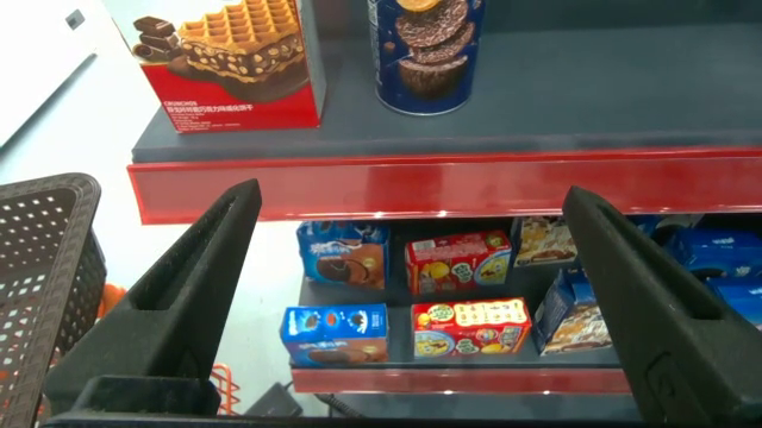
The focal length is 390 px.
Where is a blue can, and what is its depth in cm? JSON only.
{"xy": [430, 54], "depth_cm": 22.7}
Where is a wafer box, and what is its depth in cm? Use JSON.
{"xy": [232, 60], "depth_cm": 22.2}
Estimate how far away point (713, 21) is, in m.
0.310
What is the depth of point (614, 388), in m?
0.534
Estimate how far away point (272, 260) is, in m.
1.291
